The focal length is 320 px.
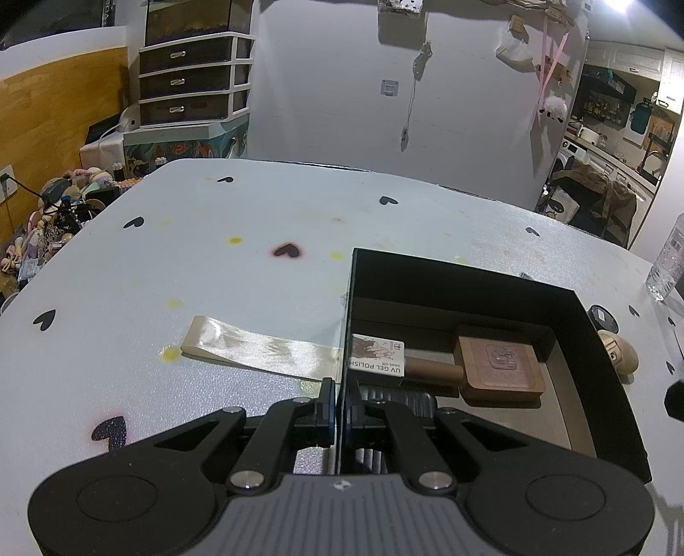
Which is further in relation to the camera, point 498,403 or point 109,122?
point 109,122

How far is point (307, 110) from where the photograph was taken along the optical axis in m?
0.922

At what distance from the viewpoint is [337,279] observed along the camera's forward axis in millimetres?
299

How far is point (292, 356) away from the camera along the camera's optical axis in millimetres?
229

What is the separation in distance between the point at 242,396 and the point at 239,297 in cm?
9.8

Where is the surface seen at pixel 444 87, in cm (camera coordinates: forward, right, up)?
(80.9, 33.7, 73.3)

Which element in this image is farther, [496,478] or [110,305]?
[110,305]

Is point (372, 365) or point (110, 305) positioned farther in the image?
point (110, 305)

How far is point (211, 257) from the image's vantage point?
30.2 centimetres

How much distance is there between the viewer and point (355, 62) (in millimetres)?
790

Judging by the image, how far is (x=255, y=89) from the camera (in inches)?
34.18

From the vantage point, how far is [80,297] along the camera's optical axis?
0.237m

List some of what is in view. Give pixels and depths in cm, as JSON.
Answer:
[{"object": "wooden paddle brush", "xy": [498, 370], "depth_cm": 21.8}, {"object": "black box", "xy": [599, 342], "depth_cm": 18.2}, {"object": "glossy strip", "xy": [261, 349], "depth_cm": 22.9}, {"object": "bench", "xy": [214, 257], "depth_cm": 30.2}]

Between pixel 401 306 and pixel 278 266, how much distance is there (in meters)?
0.128

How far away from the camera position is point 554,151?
0.875m

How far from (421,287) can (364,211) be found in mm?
211

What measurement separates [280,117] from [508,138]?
2.619 feet

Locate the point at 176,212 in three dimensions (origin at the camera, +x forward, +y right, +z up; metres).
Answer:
(0.360, -0.212, 0.129)
